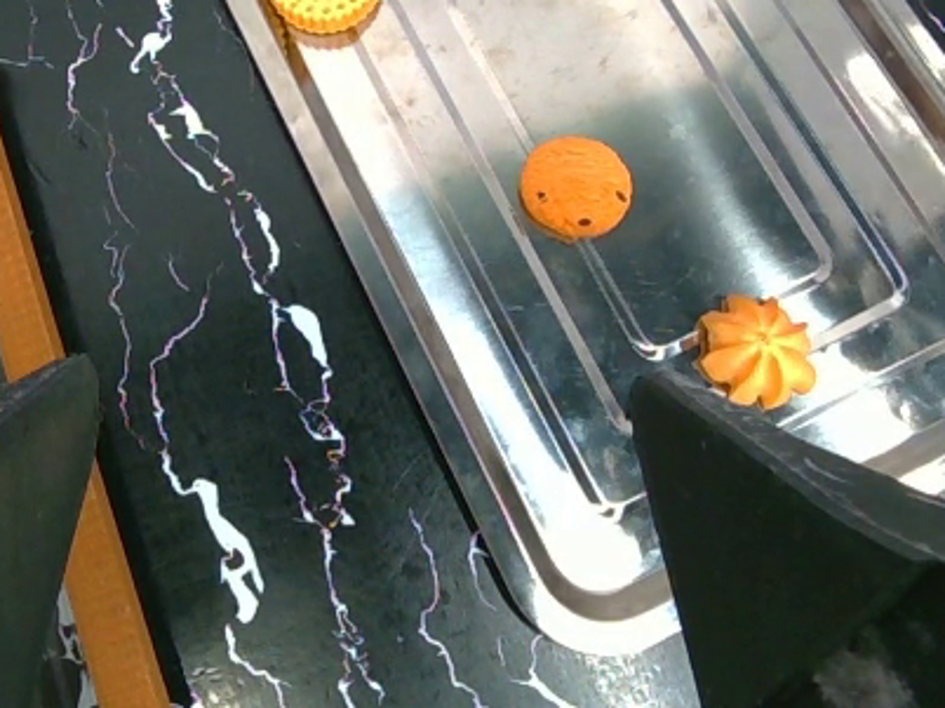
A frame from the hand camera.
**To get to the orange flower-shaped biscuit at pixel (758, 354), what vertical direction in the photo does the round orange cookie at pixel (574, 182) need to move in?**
down

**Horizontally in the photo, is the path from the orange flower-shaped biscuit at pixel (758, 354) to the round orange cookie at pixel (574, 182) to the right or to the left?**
left

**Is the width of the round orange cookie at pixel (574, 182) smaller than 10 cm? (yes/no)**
yes

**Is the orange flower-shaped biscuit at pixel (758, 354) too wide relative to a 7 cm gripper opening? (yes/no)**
no

